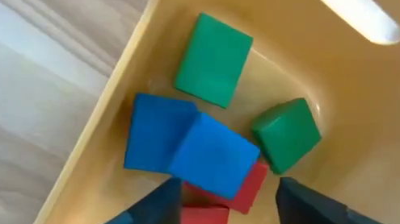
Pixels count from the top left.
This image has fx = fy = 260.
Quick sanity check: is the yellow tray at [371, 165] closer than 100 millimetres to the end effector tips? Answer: yep
